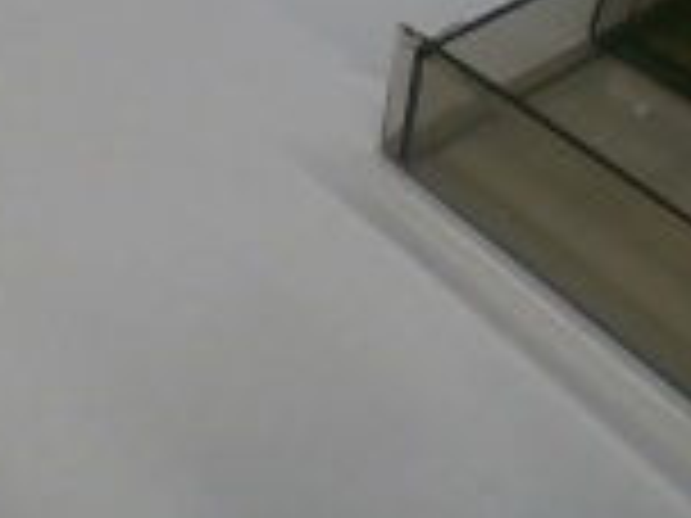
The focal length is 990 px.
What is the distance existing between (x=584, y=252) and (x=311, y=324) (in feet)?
0.153

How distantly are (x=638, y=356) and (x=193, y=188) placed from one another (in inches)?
3.31

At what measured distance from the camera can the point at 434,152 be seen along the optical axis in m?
0.194

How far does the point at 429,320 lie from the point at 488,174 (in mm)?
29

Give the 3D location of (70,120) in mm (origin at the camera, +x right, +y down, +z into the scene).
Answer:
(-58, -29, 202)

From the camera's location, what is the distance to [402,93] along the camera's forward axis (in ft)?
0.627

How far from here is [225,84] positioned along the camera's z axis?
21.8cm

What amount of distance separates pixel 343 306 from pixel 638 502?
0.179ft

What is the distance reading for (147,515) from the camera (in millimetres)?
144

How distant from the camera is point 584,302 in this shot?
0.598 feet

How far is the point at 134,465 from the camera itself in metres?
0.149

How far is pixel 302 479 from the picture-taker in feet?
0.502

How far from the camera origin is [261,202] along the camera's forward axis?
193 millimetres

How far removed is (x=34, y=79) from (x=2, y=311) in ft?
0.221

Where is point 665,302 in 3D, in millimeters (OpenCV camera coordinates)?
(48, 7, 168)

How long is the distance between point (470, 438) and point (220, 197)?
0.066 meters

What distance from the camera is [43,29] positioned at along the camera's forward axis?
22.3 centimetres

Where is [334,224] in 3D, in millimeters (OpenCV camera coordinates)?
(-3, -7, 192)
